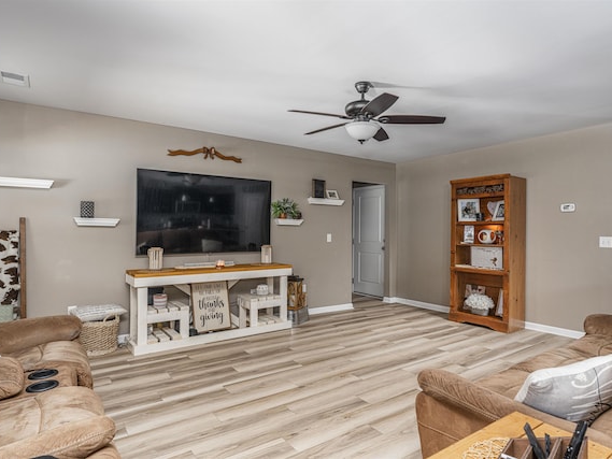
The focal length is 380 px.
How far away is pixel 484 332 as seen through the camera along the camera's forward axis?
4612 mm

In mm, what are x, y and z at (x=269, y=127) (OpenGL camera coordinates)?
(-431, 1206, -4440)

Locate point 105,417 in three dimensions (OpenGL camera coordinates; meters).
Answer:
(-0.71, -0.67, -1.35)

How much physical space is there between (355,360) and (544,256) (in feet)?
9.51

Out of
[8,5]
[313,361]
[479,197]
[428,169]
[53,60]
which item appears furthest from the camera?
[428,169]

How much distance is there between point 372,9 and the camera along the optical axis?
2.09 meters

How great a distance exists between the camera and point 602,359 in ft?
4.76

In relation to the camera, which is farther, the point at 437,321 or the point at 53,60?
the point at 437,321

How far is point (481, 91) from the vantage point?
10.8ft

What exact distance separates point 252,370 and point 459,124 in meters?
3.42

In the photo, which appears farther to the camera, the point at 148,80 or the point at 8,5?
the point at 148,80

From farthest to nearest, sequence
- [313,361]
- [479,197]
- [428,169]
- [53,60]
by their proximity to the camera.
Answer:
[428,169]
[479,197]
[313,361]
[53,60]

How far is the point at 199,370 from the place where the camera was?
131 inches

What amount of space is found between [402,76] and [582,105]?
2021 millimetres

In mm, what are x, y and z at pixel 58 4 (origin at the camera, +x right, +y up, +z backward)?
(-1373, 1249, -2104)

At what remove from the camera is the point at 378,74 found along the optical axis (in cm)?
294

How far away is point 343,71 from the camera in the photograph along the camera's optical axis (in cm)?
290

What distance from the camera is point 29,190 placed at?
3702 mm

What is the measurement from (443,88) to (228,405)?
3058 millimetres

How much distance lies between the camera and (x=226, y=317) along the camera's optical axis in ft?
14.1

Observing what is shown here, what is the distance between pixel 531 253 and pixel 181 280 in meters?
4.31

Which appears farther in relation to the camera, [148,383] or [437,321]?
[437,321]

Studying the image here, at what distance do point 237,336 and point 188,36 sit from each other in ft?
10.3
